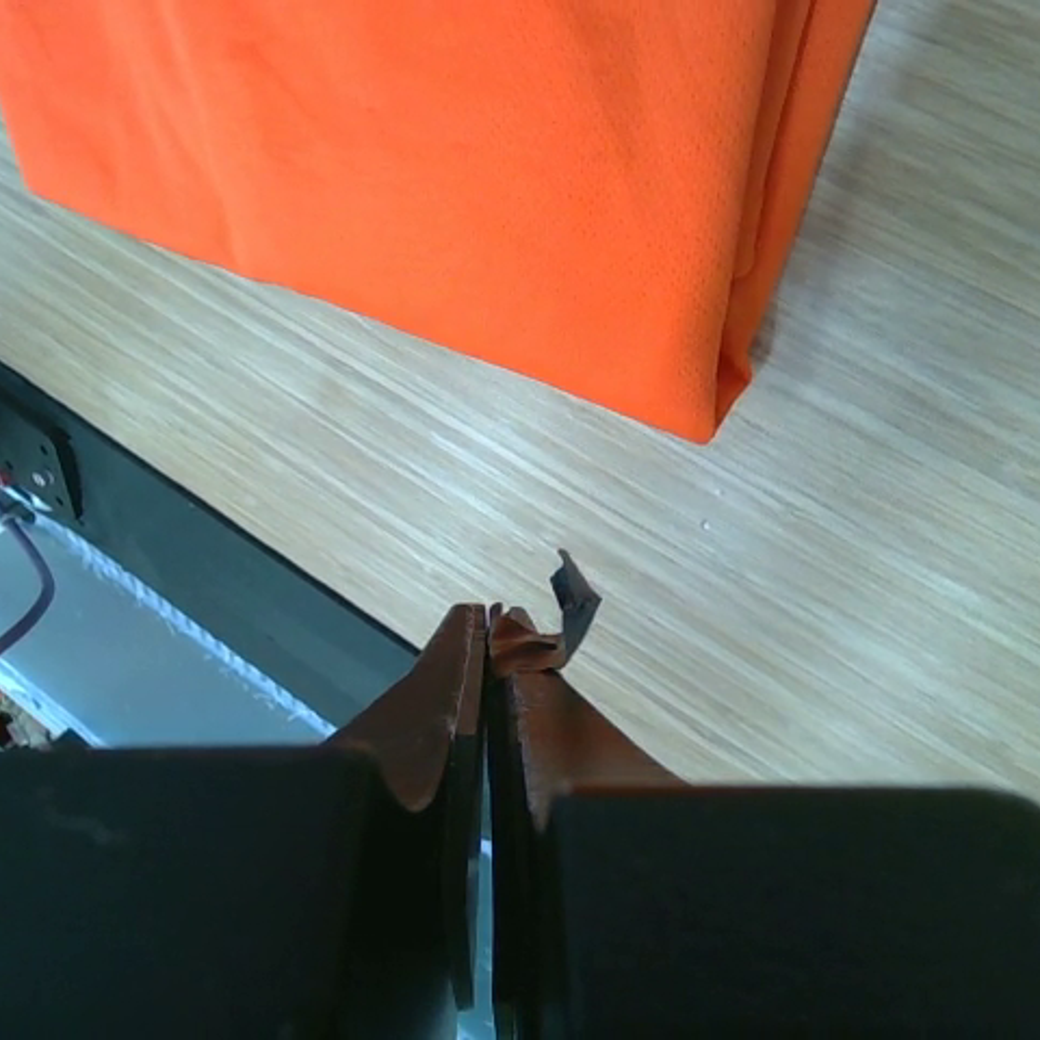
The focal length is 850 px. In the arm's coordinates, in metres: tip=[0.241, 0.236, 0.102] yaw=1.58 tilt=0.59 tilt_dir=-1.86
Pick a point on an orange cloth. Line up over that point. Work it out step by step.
Orange cloth: at (555, 189)
Going straight down, the gripper lands at: (651, 439)
Gap right in the image ~ -0.025 m
Gap up in the image ~ 0.053 m
Image right, in the arm's axes = (cos(yaw), sin(yaw)) = (cos(1.58), sin(1.58)) = (-0.009, 1.000)
Image up, in the arm's axes = (-sin(yaw), cos(yaw)) = (-1.000, -0.009)
Move = gap right * image right + gap up * image up = -0.025 * (-0.009, 1.000) + 0.053 * (-1.000, -0.009) = (-0.053, -0.025) m
Target = tip + move = (0.241, 0.236) + (-0.053, -0.025) = (0.188, 0.211) m
Distance to move = sqrt((-0.053)**2 + (-0.025)**2) = 0.059 m
Lined up already (within 0.02 m)? 0.059 >= 0.02, so no
